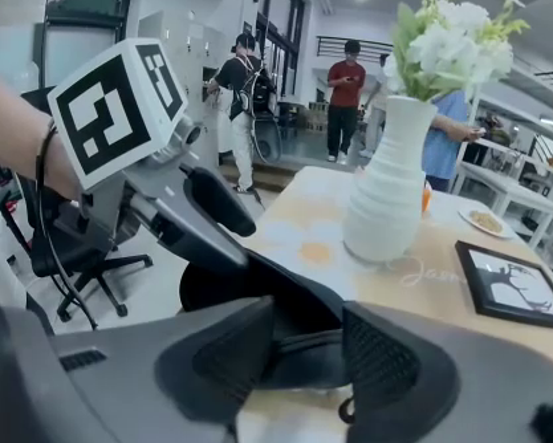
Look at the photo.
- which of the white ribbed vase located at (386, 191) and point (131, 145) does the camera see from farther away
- the white ribbed vase located at (386, 191)
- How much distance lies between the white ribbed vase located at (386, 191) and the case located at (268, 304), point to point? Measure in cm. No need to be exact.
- 17cm
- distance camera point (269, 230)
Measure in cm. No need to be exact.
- 31cm
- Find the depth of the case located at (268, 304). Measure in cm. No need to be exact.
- 11cm
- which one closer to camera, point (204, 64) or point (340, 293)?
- point (340, 293)
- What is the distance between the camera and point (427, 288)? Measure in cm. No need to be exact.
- 20cm
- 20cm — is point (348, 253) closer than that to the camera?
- no
